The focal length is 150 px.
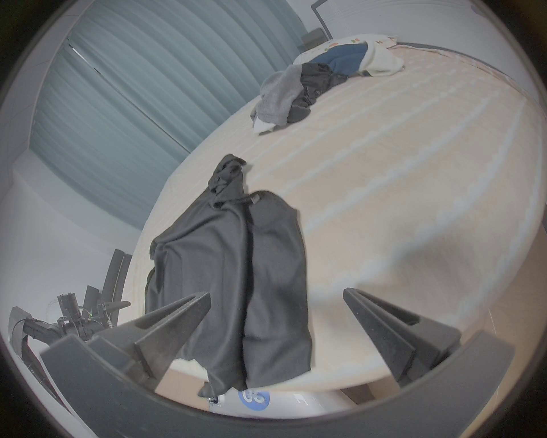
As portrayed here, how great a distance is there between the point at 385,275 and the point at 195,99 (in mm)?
1689

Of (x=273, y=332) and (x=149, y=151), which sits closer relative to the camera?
(x=273, y=332)

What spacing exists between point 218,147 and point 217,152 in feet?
0.27

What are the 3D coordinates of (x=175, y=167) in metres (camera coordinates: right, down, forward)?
(-1.116, -0.589, 1.444)

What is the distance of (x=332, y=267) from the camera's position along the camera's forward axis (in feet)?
0.43

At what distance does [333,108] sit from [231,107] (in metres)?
1.34

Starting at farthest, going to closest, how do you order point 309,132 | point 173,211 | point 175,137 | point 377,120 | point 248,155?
point 175,137
point 173,211
point 248,155
point 309,132
point 377,120

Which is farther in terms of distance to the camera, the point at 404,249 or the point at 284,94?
the point at 284,94

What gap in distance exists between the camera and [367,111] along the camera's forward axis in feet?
0.67

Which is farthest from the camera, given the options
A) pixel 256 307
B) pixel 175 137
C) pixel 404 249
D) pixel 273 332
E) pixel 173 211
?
pixel 175 137

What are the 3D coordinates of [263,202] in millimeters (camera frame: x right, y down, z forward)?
(-14, -26, 227)

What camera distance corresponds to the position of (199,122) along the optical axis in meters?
1.20

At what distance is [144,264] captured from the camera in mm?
470

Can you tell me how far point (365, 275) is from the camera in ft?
0.36

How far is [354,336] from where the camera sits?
90 mm

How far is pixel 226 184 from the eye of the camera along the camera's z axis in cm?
28.5

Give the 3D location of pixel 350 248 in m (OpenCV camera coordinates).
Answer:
(0.074, 0.028, 0.129)

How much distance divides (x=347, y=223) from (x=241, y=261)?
13.5 cm

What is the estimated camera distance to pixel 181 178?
755 millimetres

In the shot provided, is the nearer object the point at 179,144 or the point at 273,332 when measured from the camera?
the point at 273,332

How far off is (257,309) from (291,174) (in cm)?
19.5

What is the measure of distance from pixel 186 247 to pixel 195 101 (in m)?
1.47

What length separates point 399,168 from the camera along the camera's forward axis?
13.2cm
